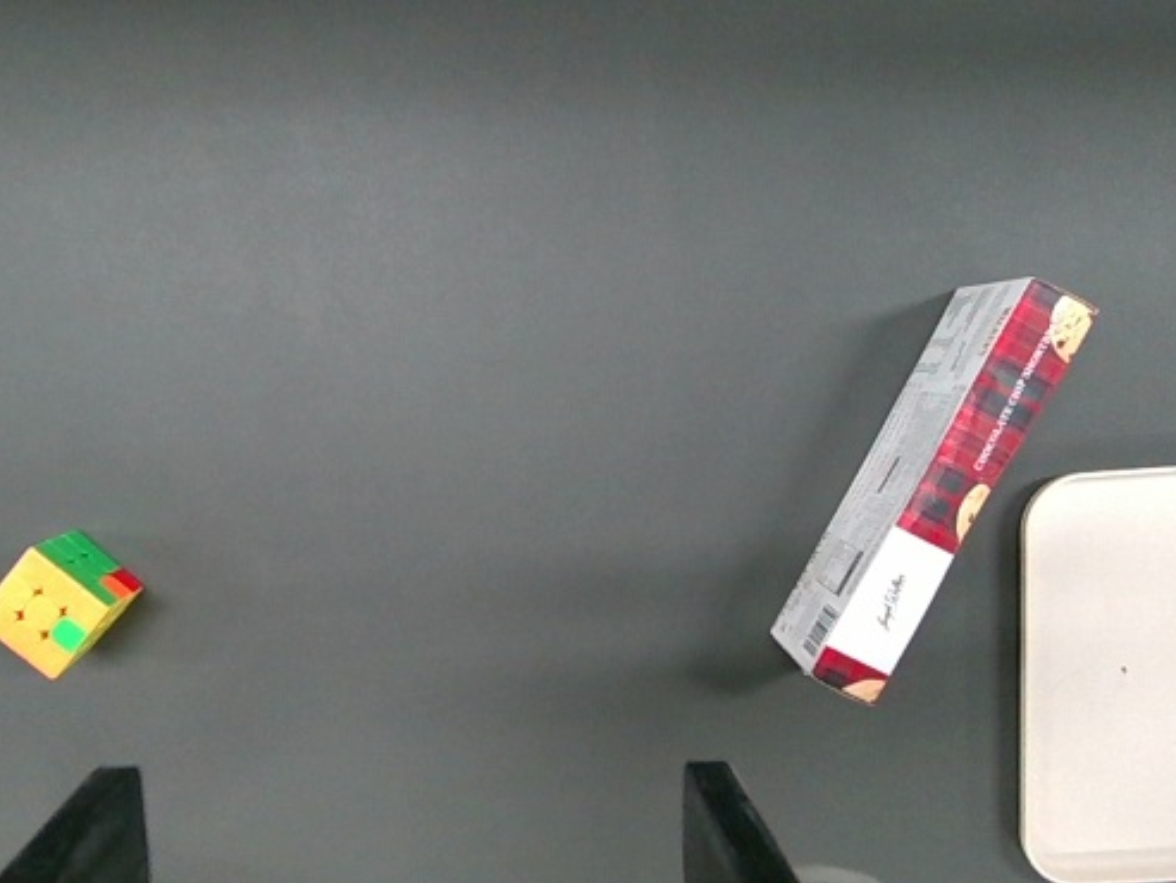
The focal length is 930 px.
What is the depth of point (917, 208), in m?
0.544
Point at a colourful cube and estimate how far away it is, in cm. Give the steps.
Location: (58, 602)
Opposite edges: (14, 653), (103, 550)
Span in the image = √((103 - 14)² + (653 - 550)²) = 136 px
Real span ≈ 7.6 cm
Depth = focal length × real span / span in the image = 930 × 7.6 / 136 = 52.0 cm
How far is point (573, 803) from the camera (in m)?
0.588
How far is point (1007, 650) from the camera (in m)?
0.572
